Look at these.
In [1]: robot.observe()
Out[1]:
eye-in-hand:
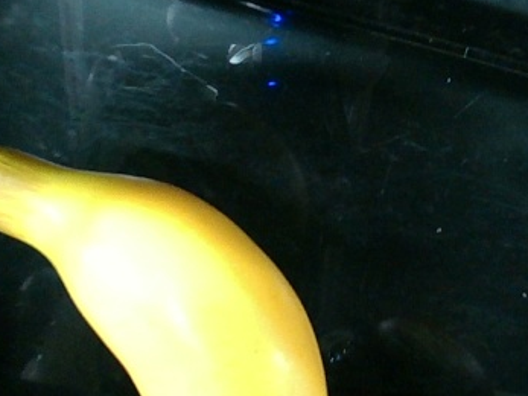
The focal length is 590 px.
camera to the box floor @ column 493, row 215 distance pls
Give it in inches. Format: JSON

{"answer_in": 7.5}

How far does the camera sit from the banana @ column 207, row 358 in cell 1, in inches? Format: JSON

{"answer_in": 4.5}

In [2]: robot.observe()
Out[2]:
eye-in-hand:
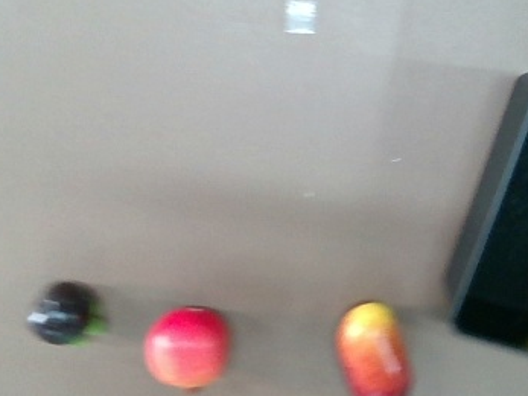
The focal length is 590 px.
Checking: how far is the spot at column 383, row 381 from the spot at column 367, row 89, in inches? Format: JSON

{"answer_in": 11.0}

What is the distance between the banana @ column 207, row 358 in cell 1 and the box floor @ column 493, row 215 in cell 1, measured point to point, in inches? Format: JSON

{"answer_in": 4.7}

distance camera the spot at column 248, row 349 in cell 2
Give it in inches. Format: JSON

{"answer_in": 24.4}

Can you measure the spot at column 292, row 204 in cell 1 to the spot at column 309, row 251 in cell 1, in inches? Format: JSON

{"answer_in": 0.7}

